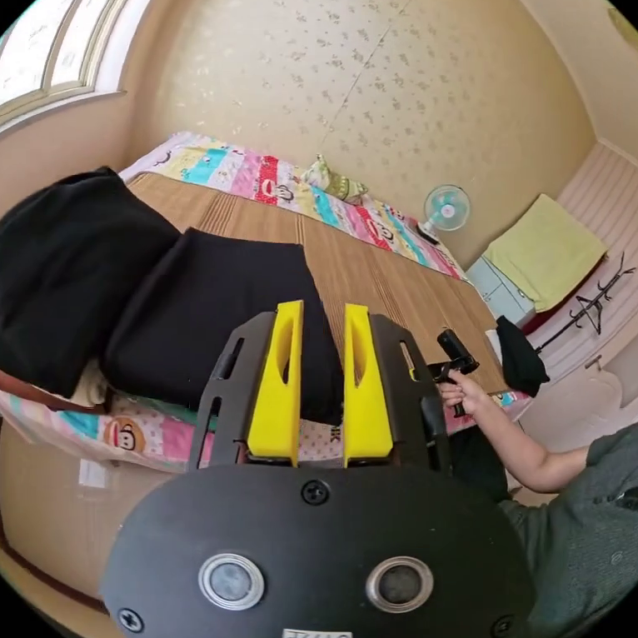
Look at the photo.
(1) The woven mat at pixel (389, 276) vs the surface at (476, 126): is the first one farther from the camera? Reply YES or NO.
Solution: NO
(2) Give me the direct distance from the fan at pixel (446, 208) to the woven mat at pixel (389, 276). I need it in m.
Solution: approx. 1.11 metres
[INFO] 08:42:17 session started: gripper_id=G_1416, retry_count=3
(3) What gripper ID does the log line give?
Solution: G_1416
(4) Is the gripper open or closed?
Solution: The gripper is open, with a gap between its two yellow fingers.
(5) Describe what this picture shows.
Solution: A gripper with yellow fingers is held over a bed with a brown mat, a colourful cartoon-patterned sheet and dark folded cloth, while a person on the right holds a black device and a small fan stands near the wall.
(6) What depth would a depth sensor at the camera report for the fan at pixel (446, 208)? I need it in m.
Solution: approx. 1.63 metres
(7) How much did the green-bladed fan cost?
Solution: The photo can't show what the fan cost, so I can't tell.
